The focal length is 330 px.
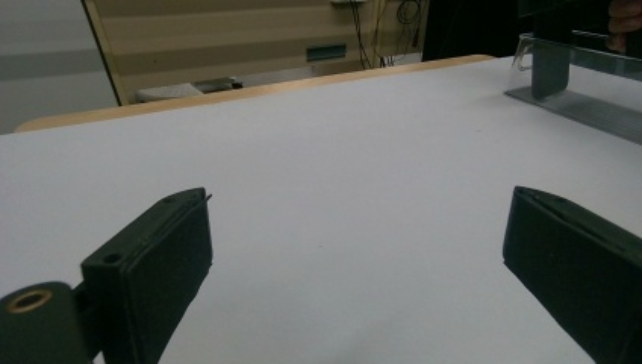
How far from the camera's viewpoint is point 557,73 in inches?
14.71

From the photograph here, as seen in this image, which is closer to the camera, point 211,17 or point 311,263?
point 311,263

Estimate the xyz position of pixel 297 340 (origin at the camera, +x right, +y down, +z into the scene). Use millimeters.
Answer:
(-11, 73, 151)

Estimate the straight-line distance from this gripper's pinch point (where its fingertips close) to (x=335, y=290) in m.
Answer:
0.080

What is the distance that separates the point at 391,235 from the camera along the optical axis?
20.9cm

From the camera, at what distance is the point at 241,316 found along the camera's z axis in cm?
16.1

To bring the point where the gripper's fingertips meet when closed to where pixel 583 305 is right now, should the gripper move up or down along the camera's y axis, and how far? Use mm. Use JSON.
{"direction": "down", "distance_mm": 20}

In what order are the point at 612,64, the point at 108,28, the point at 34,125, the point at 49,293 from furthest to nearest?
the point at 108,28 > the point at 34,125 > the point at 612,64 > the point at 49,293

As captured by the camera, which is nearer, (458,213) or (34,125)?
(458,213)

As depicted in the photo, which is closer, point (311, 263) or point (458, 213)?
point (311, 263)

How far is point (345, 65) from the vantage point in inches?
65.04

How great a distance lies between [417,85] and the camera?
1.511ft

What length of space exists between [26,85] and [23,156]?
3.709ft

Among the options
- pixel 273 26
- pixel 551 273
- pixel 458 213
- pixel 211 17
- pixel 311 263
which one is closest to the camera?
pixel 551 273

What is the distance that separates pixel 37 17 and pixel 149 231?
1.381 meters

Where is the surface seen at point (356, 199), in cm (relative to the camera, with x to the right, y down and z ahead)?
(2.7, 1.3, 24.1)

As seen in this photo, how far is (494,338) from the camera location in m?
0.153

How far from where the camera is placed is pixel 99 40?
1.141m

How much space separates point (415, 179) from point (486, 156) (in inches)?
3.33

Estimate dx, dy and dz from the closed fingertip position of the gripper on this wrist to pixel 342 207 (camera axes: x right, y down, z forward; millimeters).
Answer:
(5, 12, 121)

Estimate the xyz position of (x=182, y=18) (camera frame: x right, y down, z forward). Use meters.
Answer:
(-0.517, -0.609, 1.223)

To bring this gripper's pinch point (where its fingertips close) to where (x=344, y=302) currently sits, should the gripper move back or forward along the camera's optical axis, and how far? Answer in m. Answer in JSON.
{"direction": "forward", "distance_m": 0.056}

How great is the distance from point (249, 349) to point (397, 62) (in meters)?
1.826

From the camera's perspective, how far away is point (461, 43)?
140.9cm

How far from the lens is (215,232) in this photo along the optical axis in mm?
209

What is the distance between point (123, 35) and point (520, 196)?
4.674 feet

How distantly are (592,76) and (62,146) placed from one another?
0.533m
